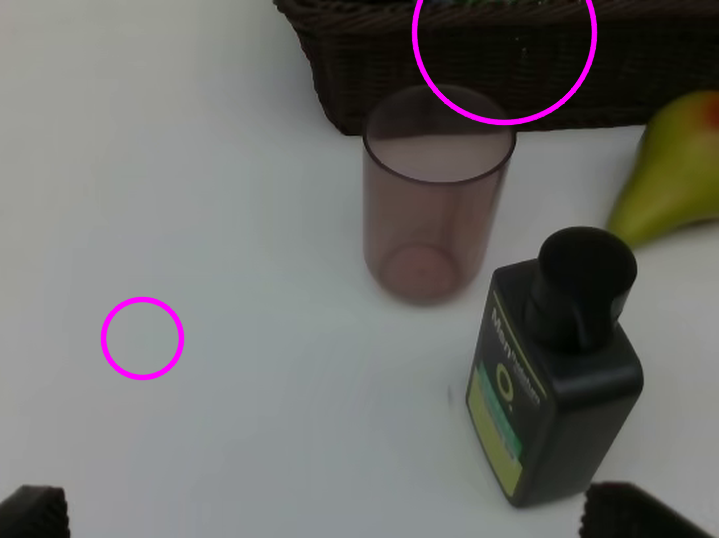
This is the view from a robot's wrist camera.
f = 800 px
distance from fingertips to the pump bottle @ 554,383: 18 centimeters
